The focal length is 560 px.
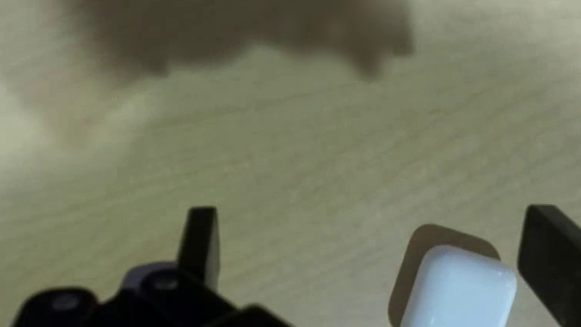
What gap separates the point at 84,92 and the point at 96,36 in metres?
0.028

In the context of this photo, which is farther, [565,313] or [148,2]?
[148,2]

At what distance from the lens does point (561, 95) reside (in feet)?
0.935

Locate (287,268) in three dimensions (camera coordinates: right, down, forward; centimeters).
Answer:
(-0.2, 5.3, 28.1)

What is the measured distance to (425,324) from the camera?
0.272 metres

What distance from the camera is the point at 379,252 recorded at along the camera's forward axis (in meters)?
0.283

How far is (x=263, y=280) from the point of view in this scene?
281 millimetres

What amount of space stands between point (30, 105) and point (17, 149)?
23 millimetres

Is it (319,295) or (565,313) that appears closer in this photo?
(565,313)

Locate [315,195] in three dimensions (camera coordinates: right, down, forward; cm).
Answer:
(1.2, 1.6, 28.1)

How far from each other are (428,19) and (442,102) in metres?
0.042

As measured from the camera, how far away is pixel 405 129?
282mm

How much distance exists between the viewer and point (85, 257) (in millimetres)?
279

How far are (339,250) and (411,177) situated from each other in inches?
2.00

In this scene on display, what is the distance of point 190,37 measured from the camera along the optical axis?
0.914ft

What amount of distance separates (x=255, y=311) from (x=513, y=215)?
0.220 metres

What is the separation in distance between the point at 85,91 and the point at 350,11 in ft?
0.450

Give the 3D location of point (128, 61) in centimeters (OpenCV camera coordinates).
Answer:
(-8.1, -5.0, 27.8)

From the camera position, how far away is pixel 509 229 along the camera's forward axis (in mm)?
285

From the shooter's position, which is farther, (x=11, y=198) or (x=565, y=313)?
(x=11, y=198)

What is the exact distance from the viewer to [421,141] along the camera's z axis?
28.3 cm
